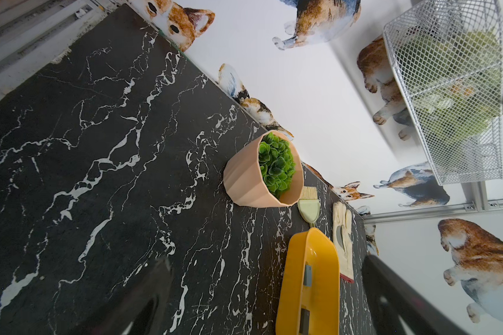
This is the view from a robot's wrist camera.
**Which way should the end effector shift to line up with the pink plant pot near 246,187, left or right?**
Left.

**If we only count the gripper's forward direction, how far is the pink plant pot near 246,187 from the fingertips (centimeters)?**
Approximately 22.3 cm.

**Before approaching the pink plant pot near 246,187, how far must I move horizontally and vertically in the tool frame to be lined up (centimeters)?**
Left 4.0 cm, down 11.6 cm.

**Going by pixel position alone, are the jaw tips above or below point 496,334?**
Above.

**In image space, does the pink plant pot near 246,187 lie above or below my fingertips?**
Above.

